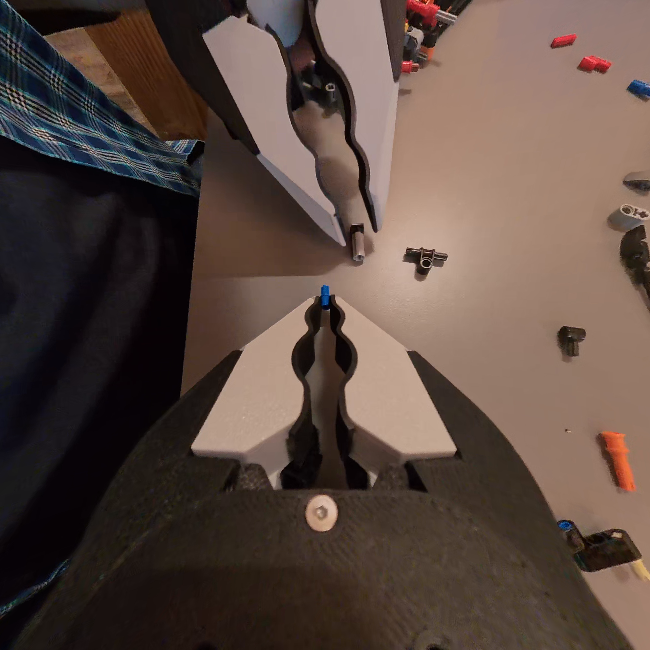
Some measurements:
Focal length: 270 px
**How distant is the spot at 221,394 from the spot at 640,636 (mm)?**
Around 194 millimetres, point to point.

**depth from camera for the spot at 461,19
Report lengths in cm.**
Maybe 22.1 centimetres.

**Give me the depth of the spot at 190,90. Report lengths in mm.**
The spot at 190,90 sits about 541 millimetres away.

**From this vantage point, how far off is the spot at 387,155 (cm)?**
Estimated at 13.3 centimetres.

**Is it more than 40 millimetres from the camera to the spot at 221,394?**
yes

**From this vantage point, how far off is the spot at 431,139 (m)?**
The camera is 0.191 metres from the spot at 431,139.

